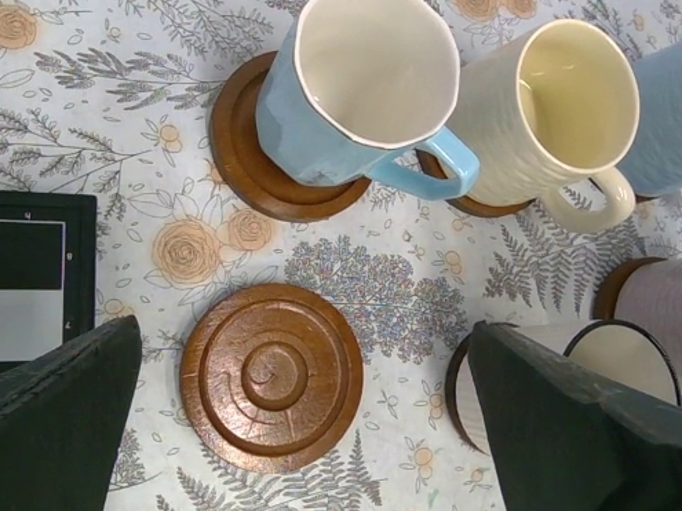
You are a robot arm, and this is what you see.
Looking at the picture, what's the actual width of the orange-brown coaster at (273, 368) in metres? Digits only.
0.108
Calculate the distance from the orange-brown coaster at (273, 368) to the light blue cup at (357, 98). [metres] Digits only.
0.166
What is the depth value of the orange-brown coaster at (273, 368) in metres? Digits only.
0.350
